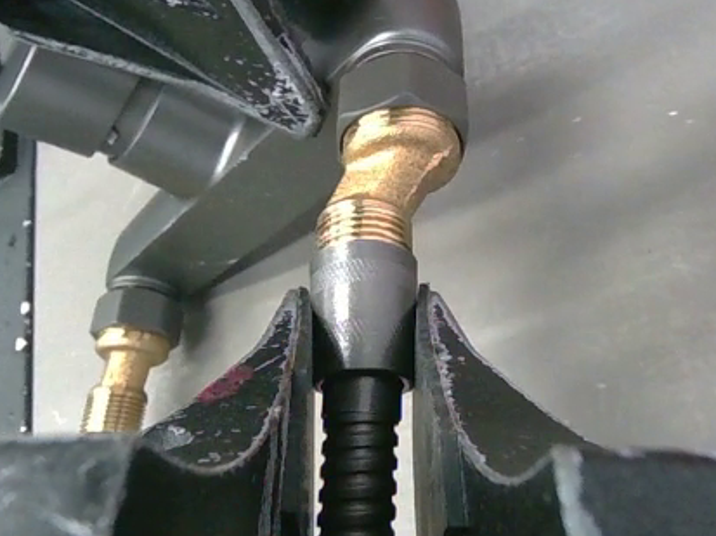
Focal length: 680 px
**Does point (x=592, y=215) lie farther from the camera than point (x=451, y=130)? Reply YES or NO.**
YES

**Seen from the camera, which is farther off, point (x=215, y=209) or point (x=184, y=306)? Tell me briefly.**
My answer is point (x=184, y=306).

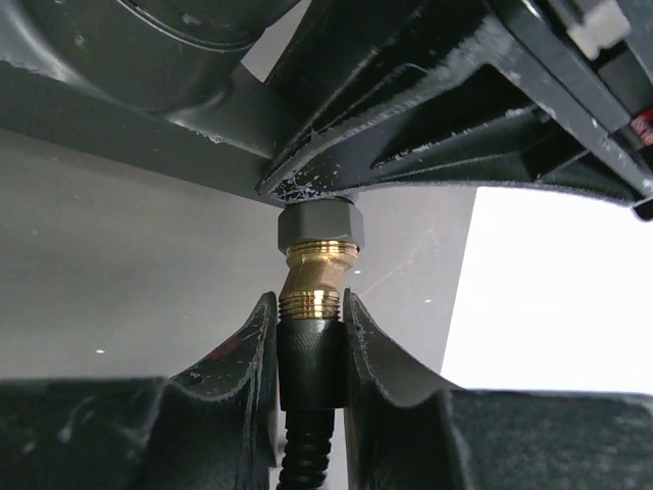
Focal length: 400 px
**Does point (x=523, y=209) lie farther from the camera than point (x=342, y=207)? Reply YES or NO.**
YES

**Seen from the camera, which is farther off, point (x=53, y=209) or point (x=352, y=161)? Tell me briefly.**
My answer is point (x=53, y=209).

